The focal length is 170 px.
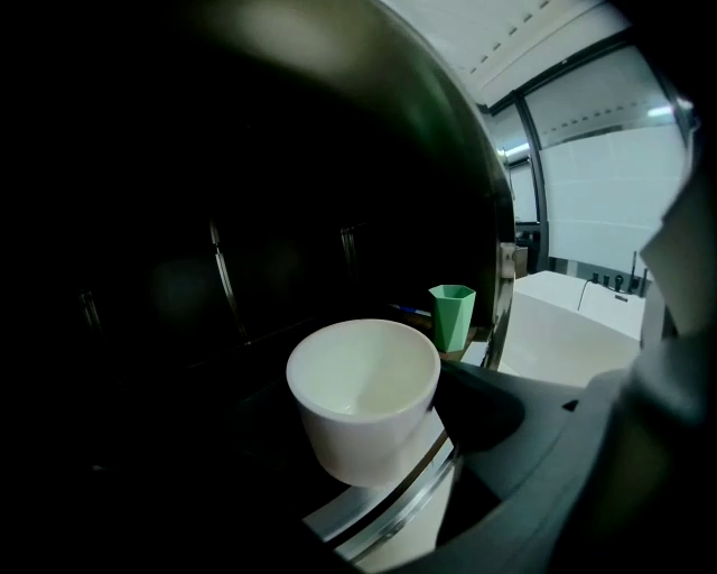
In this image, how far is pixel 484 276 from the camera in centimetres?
26.2

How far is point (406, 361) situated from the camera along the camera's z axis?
0.090 meters

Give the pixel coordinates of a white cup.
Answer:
(364, 392)

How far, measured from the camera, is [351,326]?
0.101 m

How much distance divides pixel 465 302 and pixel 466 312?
1.9 centimetres

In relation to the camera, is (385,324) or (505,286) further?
(505,286)

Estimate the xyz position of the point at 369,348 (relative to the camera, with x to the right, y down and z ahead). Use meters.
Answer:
(0.006, 0.037, 0.097)

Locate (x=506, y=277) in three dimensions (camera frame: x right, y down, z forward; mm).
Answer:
(248, -14, 232)

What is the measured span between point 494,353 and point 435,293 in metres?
0.187

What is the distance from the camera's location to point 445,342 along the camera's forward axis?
234 mm

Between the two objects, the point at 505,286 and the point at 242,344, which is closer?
the point at 505,286

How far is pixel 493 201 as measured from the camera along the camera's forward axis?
0.211 meters

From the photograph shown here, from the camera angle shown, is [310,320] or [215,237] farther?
[310,320]

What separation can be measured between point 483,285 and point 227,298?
21.09 inches

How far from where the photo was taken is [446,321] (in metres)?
0.225

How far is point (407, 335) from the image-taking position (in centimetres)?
9.7

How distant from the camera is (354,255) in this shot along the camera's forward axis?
543 mm

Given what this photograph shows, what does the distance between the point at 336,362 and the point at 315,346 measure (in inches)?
0.60
